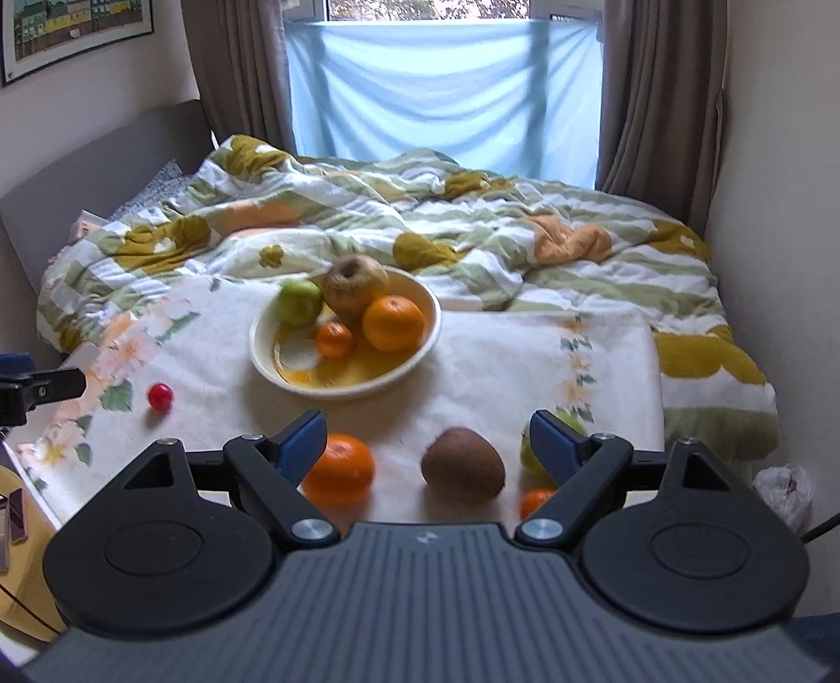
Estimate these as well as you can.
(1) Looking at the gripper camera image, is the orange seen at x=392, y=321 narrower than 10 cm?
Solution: Yes
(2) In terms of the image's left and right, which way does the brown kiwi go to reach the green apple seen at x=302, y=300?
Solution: Left
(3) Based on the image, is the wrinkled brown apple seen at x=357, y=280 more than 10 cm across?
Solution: No
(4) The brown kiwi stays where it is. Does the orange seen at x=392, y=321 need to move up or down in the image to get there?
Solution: Down
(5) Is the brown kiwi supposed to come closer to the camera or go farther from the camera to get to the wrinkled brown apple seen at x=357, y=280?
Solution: Farther
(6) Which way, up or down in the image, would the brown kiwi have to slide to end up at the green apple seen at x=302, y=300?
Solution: Up
